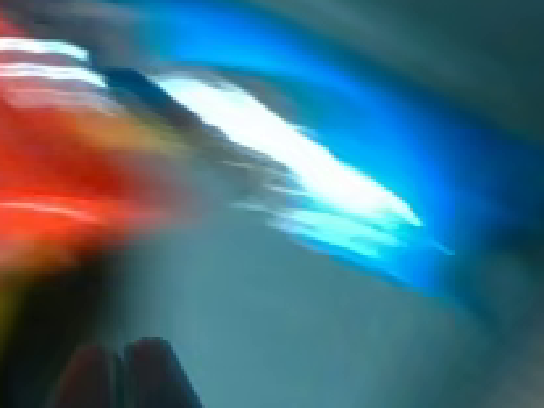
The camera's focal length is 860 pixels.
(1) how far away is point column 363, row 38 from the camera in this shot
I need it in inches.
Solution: 7.6 inches
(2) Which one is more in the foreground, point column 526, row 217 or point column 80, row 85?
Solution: point column 80, row 85
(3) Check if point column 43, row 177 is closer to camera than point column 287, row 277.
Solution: yes
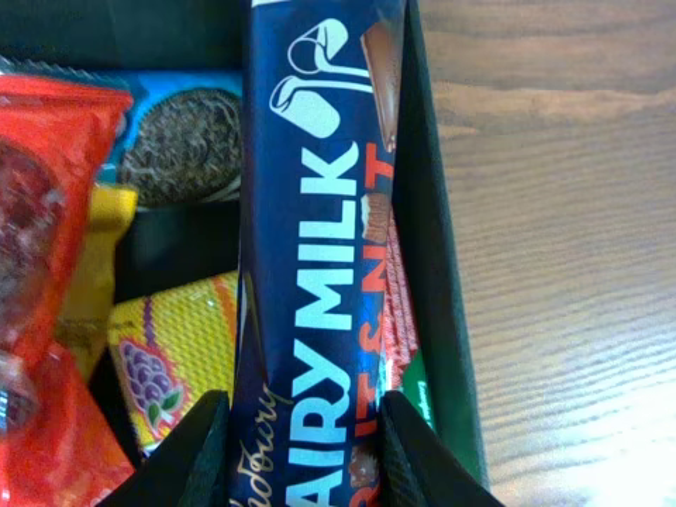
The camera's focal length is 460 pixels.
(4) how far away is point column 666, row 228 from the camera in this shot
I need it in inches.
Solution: 10.3 inches
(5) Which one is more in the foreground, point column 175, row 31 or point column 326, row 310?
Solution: point column 326, row 310
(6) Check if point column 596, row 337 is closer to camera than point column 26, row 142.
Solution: no
